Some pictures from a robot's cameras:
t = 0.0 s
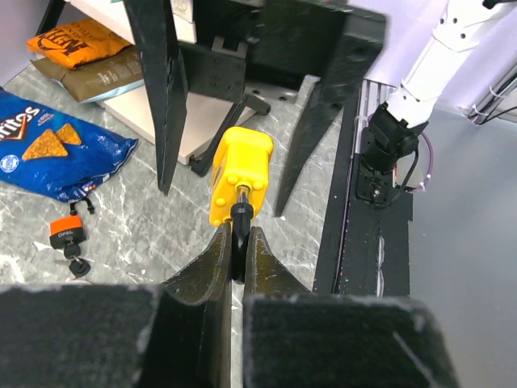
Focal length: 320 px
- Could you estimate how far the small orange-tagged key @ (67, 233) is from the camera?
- 0.469 m
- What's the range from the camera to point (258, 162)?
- 0.157 m
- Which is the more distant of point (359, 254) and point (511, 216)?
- point (511, 216)
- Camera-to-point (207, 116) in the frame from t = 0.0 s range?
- 0.633 m
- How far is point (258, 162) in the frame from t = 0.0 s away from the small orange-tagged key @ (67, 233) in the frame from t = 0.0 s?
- 0.428 m
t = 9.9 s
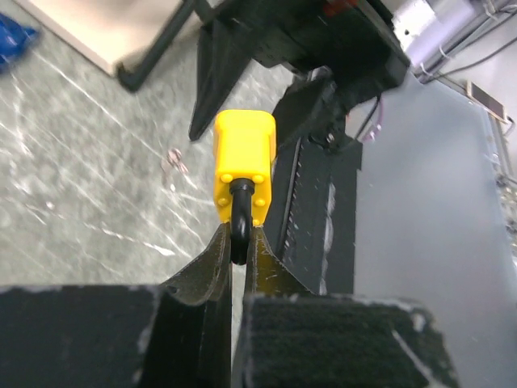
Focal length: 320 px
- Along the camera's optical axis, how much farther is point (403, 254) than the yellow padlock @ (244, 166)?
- 0.400 m
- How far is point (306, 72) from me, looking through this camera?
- 0.238 m
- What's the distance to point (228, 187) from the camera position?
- 0.131 m
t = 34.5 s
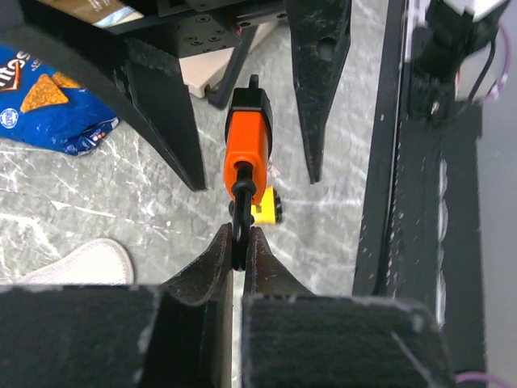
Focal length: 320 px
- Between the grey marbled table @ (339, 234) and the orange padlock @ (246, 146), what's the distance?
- 0.318 m
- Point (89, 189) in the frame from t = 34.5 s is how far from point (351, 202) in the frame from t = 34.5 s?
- 0.373 m
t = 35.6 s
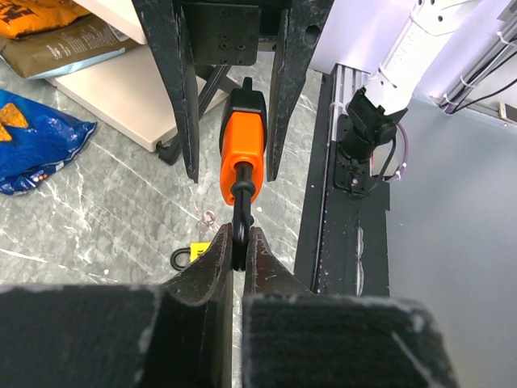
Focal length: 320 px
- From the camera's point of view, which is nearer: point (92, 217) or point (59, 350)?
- point (59, 350)
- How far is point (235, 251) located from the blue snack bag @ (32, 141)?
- 0.496 m
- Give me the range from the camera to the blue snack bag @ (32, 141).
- 0.467 m
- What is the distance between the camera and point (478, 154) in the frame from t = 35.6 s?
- 0.728 m
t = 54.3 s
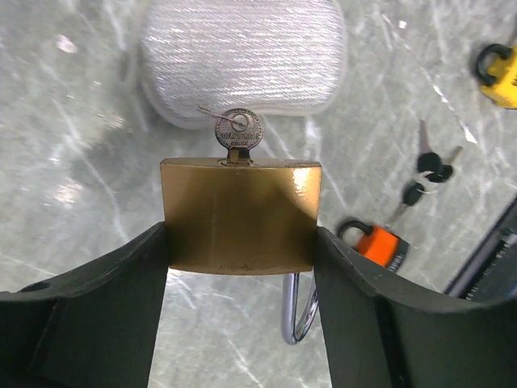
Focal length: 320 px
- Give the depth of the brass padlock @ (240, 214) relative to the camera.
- 0.131 m
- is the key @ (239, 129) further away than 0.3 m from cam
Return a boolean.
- false
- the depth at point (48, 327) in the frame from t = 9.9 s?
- 0.033 m
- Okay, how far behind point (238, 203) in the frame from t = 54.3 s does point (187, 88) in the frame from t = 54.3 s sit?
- 0.080 m
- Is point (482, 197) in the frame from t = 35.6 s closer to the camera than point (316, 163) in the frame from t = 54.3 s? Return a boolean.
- false
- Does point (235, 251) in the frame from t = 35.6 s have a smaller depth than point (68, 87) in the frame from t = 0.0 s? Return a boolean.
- true
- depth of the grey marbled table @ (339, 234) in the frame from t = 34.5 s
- 0.422 m
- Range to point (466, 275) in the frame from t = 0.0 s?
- 0.536 m
